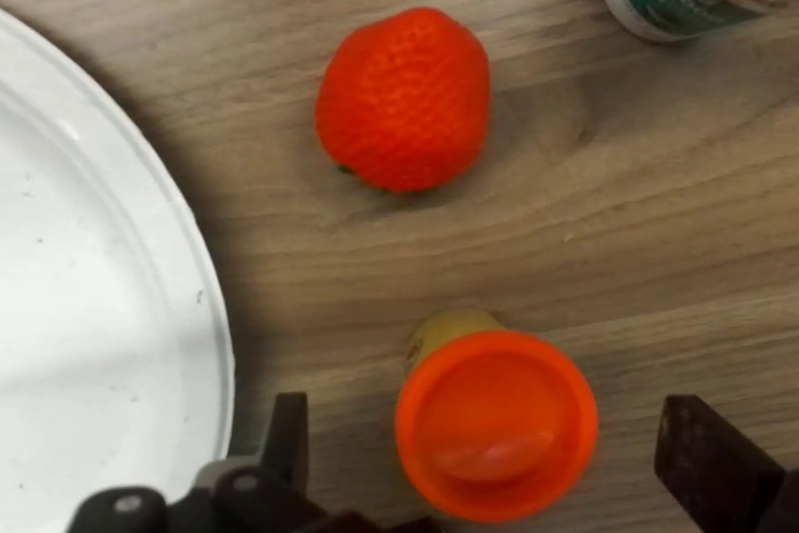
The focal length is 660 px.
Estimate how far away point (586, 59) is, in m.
0.192
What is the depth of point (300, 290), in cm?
21.0
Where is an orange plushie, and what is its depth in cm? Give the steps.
Position in the image: (403, 100)
Opposite edges: (316, 100), (490, 100)
Apparent size = 490 - 316 = 174 px
Actual size ≈ 4.3 cm
Distance from the camera = focal length × actual size / apparent size = 660 × 4.3 / 174 = 16.3 cm
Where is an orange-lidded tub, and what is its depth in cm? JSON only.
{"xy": [495, 427], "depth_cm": 16.4}
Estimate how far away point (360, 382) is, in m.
0.219
